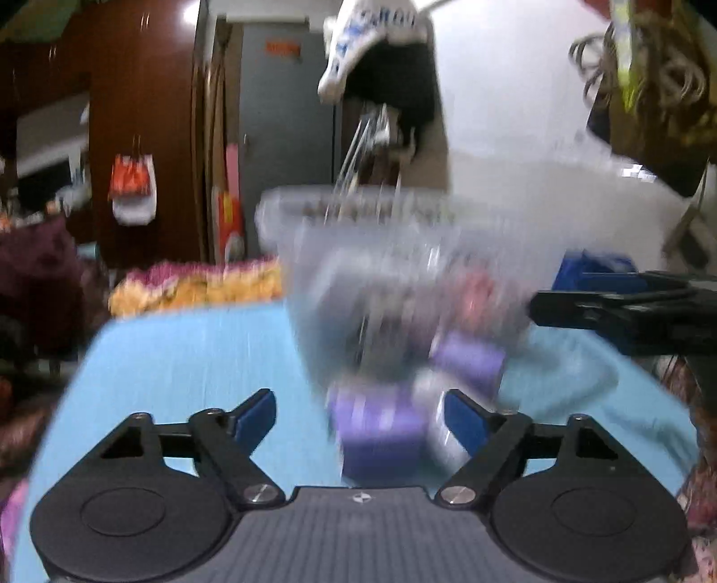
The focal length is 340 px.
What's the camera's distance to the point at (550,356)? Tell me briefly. About 0.317 m from the camera.
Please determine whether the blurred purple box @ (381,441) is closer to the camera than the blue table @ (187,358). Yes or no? Yes
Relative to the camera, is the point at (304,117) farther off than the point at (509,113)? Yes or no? Yes
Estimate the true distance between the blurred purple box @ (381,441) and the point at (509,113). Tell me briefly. Estimated: 1.075 m.
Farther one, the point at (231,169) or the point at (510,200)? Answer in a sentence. The point at (231,169), it's more distant.
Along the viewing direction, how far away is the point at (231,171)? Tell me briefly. Depth: 2.311 m.
